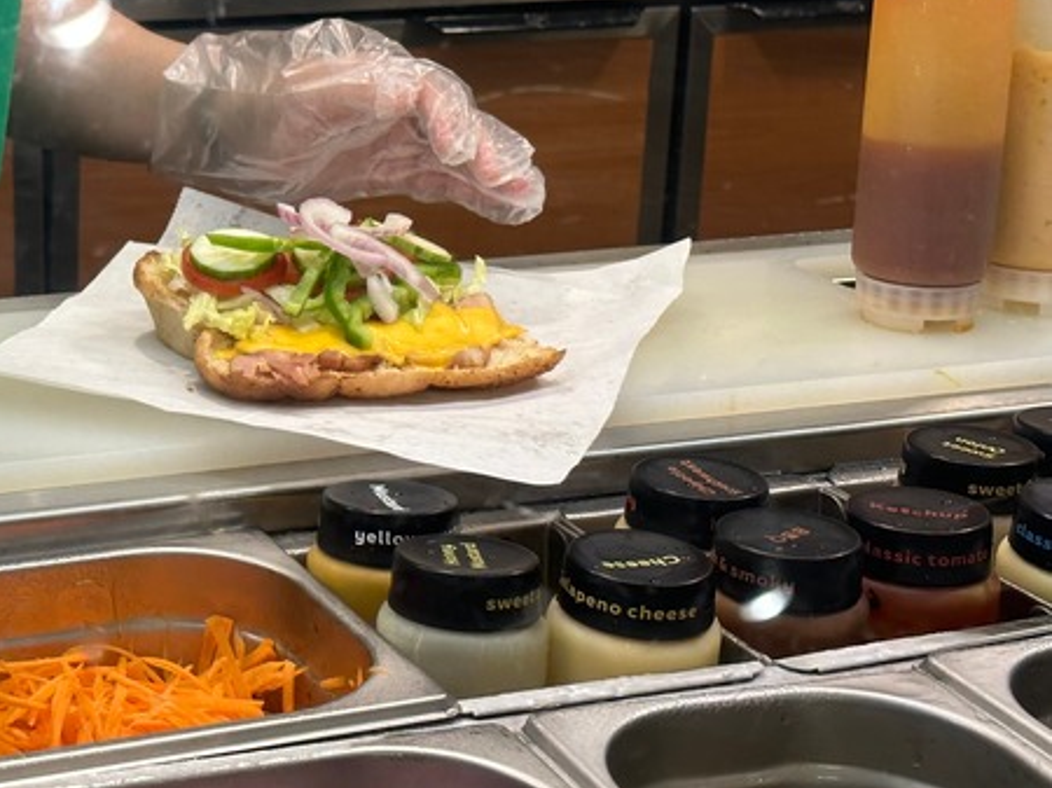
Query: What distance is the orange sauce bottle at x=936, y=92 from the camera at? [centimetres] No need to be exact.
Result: About 139 centimetres.
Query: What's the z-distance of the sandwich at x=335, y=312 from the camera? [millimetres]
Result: About 1379 millimetres.
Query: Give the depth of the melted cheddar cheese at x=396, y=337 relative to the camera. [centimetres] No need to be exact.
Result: About 137 centimetres.
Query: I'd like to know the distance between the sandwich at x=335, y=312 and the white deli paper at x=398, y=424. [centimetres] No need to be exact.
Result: About 8 centimetres.
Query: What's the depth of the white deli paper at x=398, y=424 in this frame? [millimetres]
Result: About 1315 millimetres.
